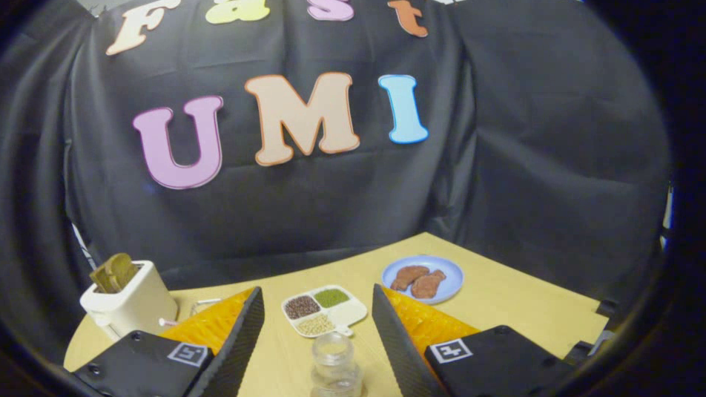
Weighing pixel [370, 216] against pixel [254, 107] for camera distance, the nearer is pixel [254, 107].
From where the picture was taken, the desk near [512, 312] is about 0.373 meters away.
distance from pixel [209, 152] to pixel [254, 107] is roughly 0.189 meters
